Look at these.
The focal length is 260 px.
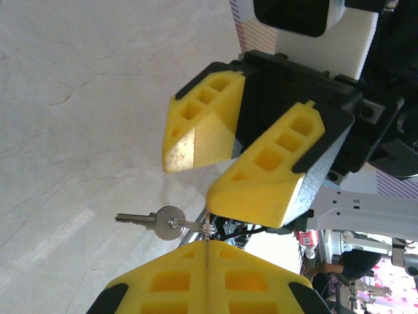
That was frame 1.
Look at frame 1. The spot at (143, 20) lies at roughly 33cm from the camera.
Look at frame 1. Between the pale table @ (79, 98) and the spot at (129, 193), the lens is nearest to the pale table @ (79, 98).
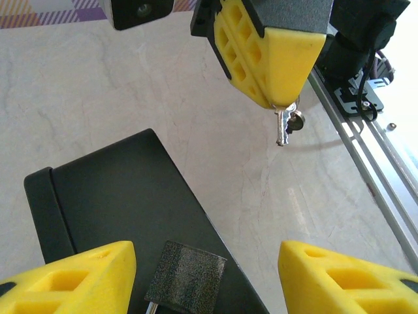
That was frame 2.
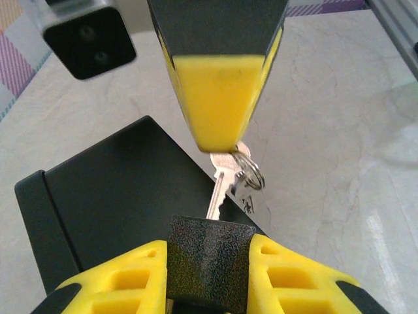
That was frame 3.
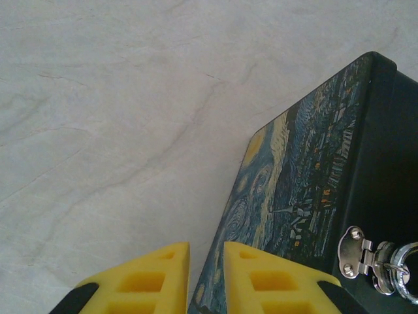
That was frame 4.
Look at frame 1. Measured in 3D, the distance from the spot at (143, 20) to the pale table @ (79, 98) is 15cm.
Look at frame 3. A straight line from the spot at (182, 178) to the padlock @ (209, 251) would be 5cm long.
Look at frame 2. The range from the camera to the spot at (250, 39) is 13cm.
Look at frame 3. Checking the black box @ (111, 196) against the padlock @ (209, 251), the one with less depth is the padlock.
